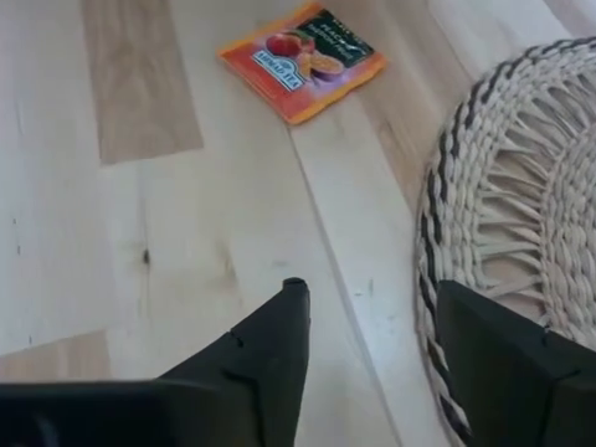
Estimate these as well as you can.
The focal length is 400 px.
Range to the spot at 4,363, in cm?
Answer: 15.2cm
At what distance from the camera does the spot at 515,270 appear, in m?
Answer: 0.179m
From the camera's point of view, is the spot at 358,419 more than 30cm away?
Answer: nope
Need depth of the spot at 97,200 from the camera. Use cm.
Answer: 18.4cm
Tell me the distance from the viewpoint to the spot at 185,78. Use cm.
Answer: 21.8cm
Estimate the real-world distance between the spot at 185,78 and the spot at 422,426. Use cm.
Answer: 19.9cm
